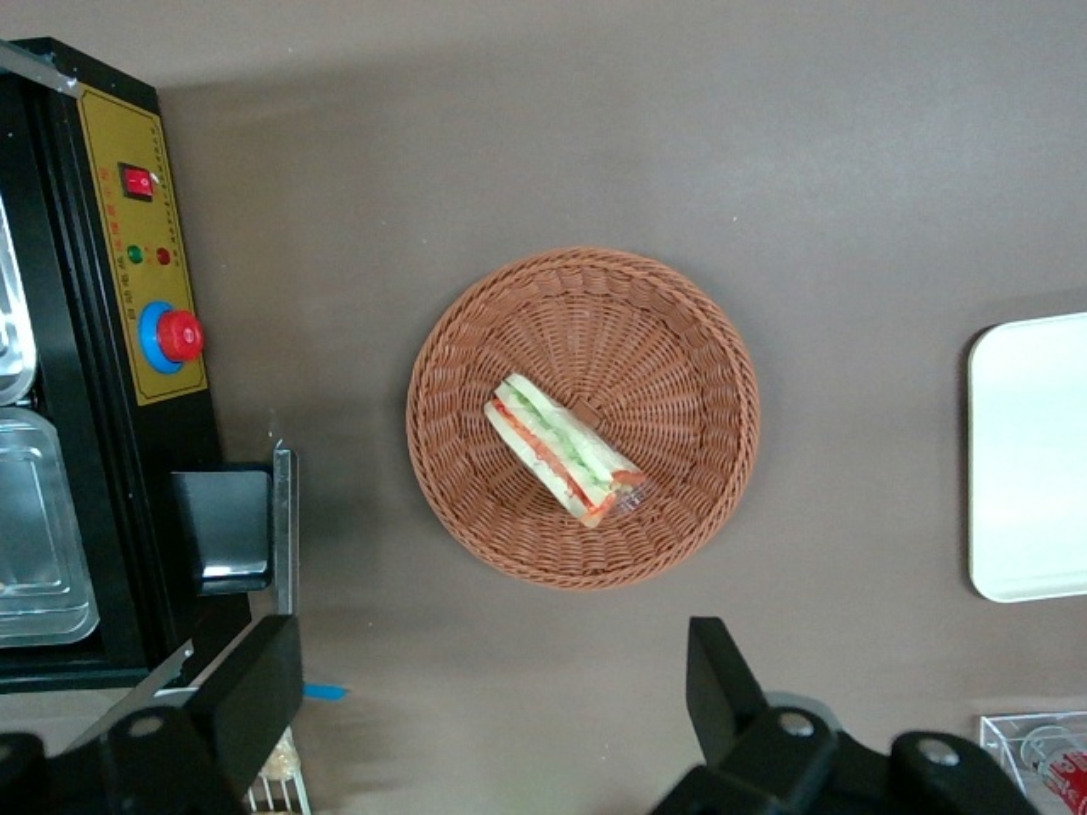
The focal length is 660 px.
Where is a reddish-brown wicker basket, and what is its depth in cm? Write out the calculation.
Pixel: (695, 325)
Endpoints: (406, 418), (758, 418)
Size in the image = 758 - 406 = 352 px
Actual size ≈ 29.0 cm
Distance = focal length × actual size / size in the image = 660 × 29.0 / 352 = 54.4 cm
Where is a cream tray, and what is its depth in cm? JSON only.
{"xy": [1030, 459], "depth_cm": 59.1}
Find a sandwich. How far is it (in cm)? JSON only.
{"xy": [566, 449], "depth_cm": 51.4}
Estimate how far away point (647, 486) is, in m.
0.597
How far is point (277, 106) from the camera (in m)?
0.552
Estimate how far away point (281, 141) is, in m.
0.558
